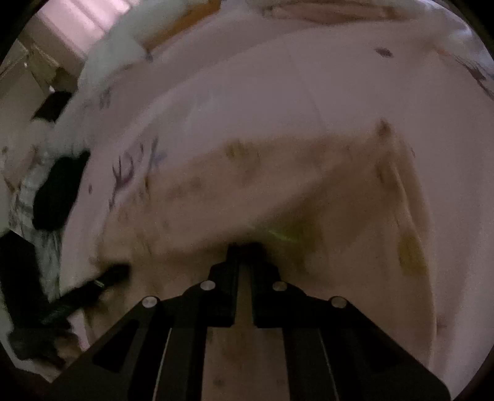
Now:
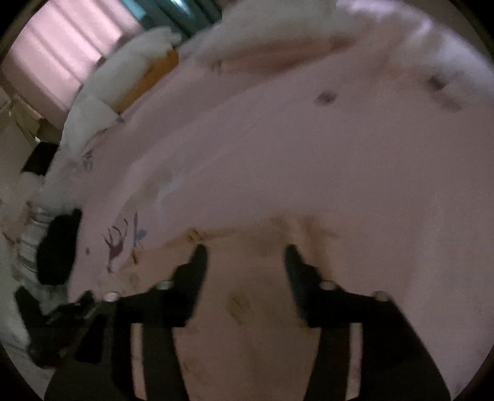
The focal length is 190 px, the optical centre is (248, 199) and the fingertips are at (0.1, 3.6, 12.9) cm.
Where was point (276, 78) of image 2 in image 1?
[331, 27]
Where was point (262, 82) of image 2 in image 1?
[317, 27]
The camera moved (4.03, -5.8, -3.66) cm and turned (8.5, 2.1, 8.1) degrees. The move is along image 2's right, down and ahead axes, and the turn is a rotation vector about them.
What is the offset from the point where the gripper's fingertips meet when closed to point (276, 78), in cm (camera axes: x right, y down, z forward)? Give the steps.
In image 1: (331, 27)
Lens distortion: too large to triangulate
Depth by eye ≈ 25.1 cm
Right of the camera ≈ 4.4 cm
Down from the camera ≈ -19.1 cm
Offset = (right, down, depth) - fingertips = (4.4, -19.1, 25.1) - (0.1, 3.6, 12.9) = (4.3, -22.7, 12.2) cm
If I closed now, would that point be between the fingertips? no
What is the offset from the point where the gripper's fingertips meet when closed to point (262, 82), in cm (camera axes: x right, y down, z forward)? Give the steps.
In image 1: (317, 27)
Lens distortion: too large to triangulate
Depth by eye ≈ 26.0 cm
Right of the camera ≈ 2.2 cm
Down from the camera ≈ -18.8 cm
Offset = (right, down, depth) - fingertips = (2.2, -18.8, 26.0) - (0.1, 3.6, 12.9) = (2.1, -22.4, 13.1) cm
If I closed now, would that point be between the fingertips? no
